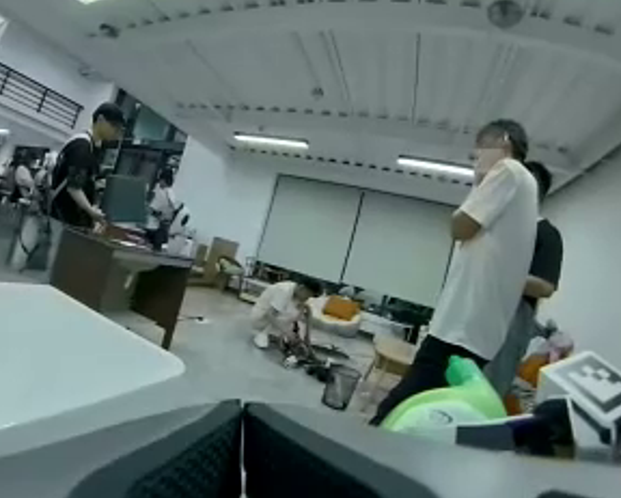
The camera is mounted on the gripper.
How much distance separates the camera from the surface at (x=335, y=102) (feet)? Number only.

13.5

how about the surface at (x=328, y=123), is it farther than 9.4 feet from the camera

Yes.

Find the distance between the surface at (x=296, y=391) and the camera. Report lengths in feet. Number only.

8.0

Is the gap between the camera and the surface at (x=281, y=371) smaller than 20 feet?

Yes.

depth from camera for the surface at (x=29, y=1)
Report lengths in feet. Number only.

7.2

How far into the scene is the surface at (x=399, y=80), counting from the camera (feet)? Number only.

10.9

